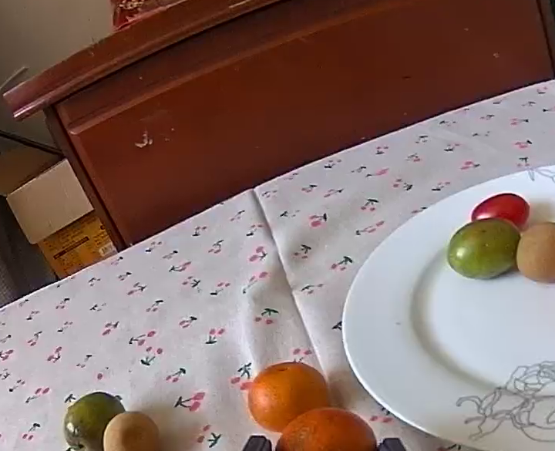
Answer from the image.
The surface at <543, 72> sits 46.9 centimetres from the camera.
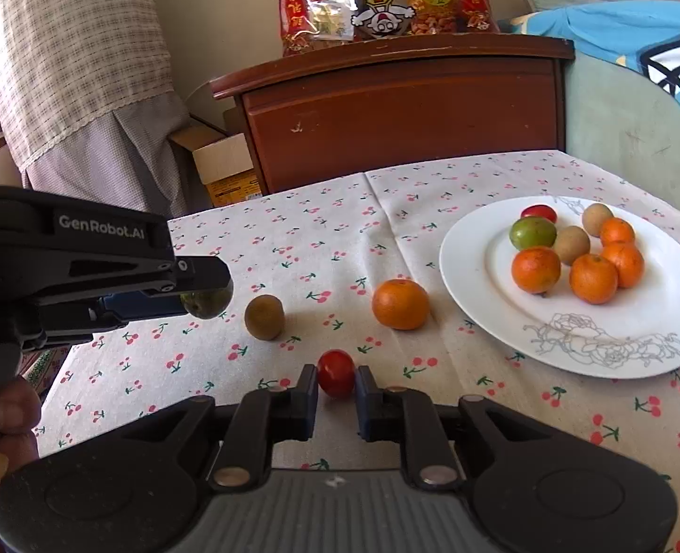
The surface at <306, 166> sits 44.5 centimetres from the camera.
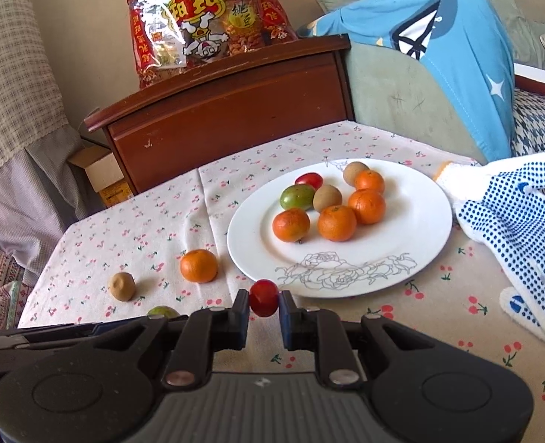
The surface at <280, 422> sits 4.2 centimetres from the camera.
